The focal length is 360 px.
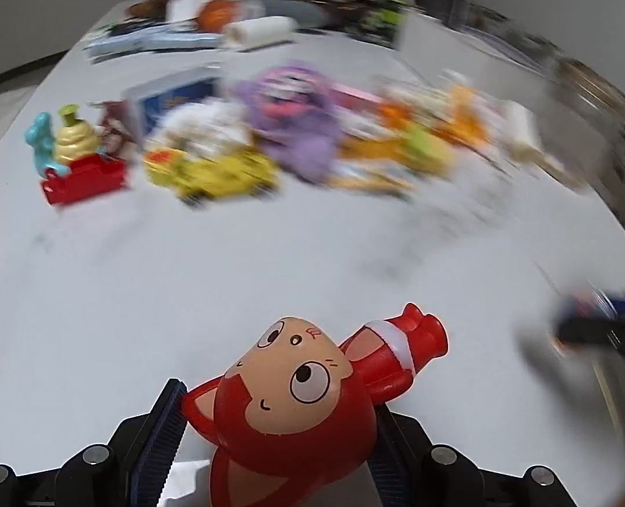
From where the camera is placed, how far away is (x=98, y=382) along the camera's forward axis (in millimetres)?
156

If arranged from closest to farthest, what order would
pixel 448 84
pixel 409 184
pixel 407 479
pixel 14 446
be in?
pixel 407 479 < pixel 14 446 < pixel 409 184 < pixel 448 84

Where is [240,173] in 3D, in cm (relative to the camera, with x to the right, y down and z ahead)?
(-5.1, -5.9, 25.3)

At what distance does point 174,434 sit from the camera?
0.290 feet

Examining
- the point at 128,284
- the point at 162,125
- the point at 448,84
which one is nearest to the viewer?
the point at 128,284

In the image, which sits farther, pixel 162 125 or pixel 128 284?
pixel 162 125

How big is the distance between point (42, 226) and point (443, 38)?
1.741 feet

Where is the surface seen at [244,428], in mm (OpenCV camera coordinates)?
(-15, 40, 75)

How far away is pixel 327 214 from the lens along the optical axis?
260 mm

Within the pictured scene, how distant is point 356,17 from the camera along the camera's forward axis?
0.602 meters

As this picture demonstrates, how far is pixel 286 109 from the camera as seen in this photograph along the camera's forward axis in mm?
241

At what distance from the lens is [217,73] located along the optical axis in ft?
0.922

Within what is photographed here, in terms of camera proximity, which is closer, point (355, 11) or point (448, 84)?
point (448, 84)

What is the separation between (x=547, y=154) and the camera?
40.0 centimetres

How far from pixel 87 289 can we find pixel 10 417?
0.095m

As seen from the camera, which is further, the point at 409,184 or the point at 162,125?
the point at 409,184

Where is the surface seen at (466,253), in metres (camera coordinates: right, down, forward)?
(0.119, -0.003, 0.258)

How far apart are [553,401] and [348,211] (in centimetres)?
20.2

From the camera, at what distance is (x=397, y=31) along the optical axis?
0.588 m

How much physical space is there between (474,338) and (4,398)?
0.291 metres

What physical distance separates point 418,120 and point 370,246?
168 mm

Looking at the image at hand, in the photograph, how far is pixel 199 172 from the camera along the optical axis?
0.246 meters

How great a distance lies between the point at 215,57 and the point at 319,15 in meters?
0.243
